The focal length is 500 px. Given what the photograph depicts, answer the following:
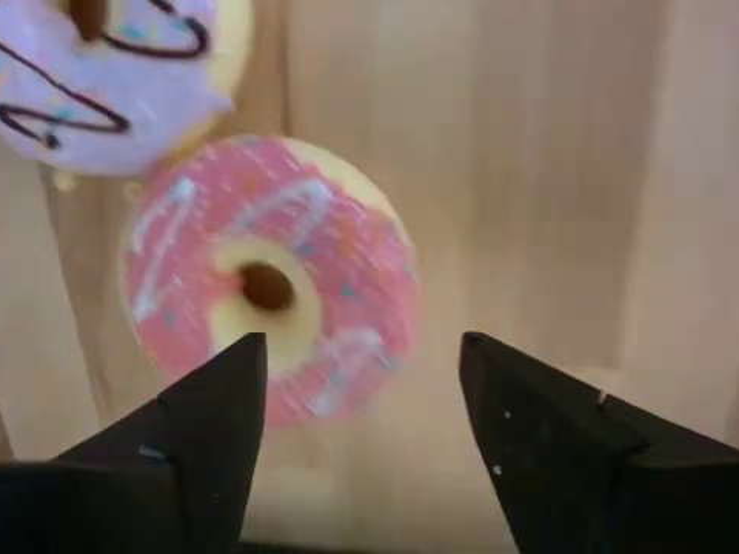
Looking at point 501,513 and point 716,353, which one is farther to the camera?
point 501,513

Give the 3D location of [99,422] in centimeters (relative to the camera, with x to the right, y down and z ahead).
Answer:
(-11.1, 6.0, 19.7)

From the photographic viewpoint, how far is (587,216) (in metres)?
0.146

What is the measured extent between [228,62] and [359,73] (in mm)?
38

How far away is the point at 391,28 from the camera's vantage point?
0.136 m

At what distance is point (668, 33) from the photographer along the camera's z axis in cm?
12.9

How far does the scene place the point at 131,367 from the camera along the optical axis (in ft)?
0.612

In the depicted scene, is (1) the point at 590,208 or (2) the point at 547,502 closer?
(2) the point at 547,502

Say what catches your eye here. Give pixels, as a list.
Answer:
- pink donut [276,277]
- white-pink sprinkled donut [90,70]

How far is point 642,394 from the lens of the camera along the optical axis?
164 mm

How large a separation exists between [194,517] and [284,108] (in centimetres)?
11.7

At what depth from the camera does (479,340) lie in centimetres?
10.3

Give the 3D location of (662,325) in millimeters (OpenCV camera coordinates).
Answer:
(86, 14, 155)

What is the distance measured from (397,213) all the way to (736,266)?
9.4 centimetres

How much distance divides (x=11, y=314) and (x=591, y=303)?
0.690 ft

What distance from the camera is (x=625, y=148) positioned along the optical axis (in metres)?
0.139

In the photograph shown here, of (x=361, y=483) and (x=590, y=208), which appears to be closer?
(x=590, y=208)

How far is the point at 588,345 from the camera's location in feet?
0.524
